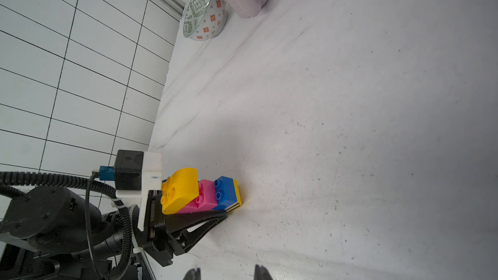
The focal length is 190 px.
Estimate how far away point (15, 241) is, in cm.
19.6
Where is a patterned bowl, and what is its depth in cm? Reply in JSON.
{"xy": [205, 16], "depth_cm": 35.3}
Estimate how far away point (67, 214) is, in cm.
20.0
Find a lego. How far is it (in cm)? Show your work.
Location: (180, 187)
Edge pixels: (176, 171), (181, 208)
Apparent size = √((181 − 176)² + (208 − 171)²) = 37 px
True size ≈ 4.2 cm
Distance = focal length × true size ÷ apparent size = 190 × 4.2 ÷ 37 = 21.6 cm
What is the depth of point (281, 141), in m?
0.232
